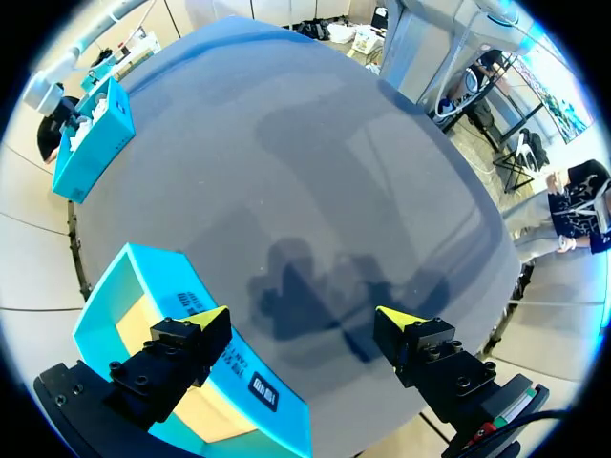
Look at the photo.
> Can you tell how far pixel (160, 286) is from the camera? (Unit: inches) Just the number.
7.8
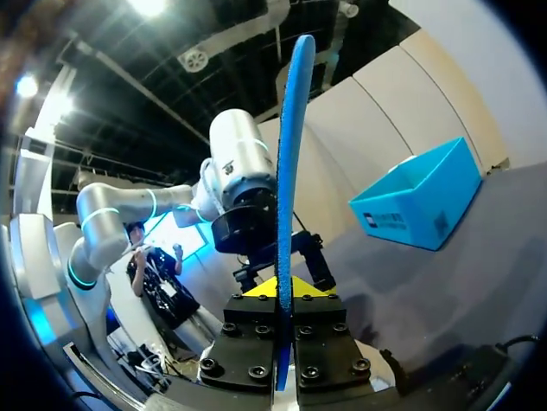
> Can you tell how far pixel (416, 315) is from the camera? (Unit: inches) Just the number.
6.6
